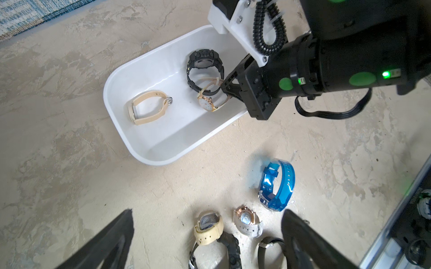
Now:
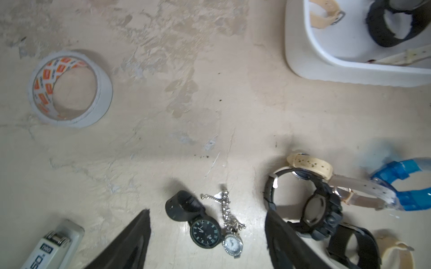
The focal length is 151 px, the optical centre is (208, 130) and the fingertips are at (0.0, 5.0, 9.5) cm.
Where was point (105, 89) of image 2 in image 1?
out of view
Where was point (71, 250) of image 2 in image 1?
out of view
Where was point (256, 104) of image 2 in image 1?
[149, 204]
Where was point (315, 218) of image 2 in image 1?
out of view
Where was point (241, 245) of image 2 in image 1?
out of view
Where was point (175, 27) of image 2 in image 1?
[44, 195]
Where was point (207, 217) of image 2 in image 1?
out of view
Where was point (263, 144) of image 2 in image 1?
[172, 231]
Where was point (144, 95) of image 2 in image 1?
out of view
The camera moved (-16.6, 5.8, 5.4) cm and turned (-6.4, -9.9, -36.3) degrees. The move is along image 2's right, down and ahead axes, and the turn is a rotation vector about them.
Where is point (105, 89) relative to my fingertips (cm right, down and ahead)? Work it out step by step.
In image 1: out of view, so can't triangulate
Estimated depth: about 20.2 cm
Right of the camera: about -13.7 cm
Down from the camera: about -5.1 cm
From the fingertips = (right, down, depth) - fingertips = (-13.7, -5.1, 20.2) - (0.0, 5.0, 9.5) = (-13.7, -10.1, 10.7) cm
Between the fingers? no
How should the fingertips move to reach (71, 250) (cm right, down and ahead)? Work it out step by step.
In image 1: out of view, so can't triangulate
Estimated depth: about 18.9 cm
Right of the camera: about -17.1 cm
Down from the camera: about 14.1 cm
From the fingertips = (right, down, depth) - fingertips = (-17.1, 14.1, 18.9) - (0.0, 5.0, 9.5) = (-17.1, 9.1, 9.4) cm
Between the fingers? no
